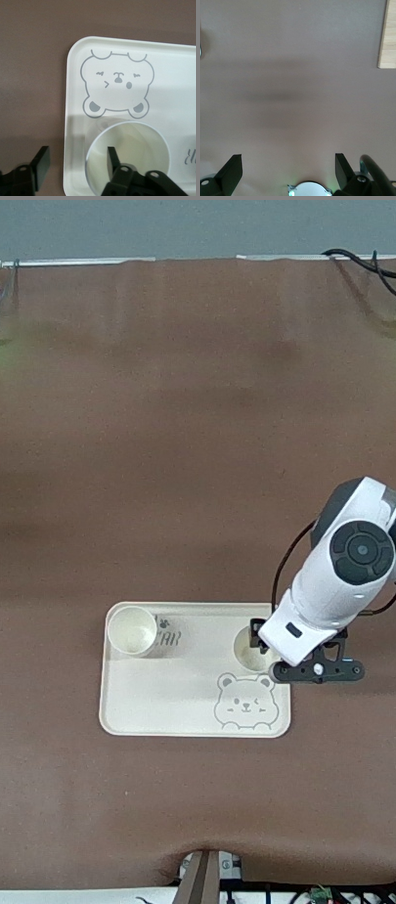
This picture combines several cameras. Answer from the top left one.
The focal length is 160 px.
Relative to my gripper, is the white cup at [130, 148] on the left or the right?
right

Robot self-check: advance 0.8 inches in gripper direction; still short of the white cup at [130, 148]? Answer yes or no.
yes

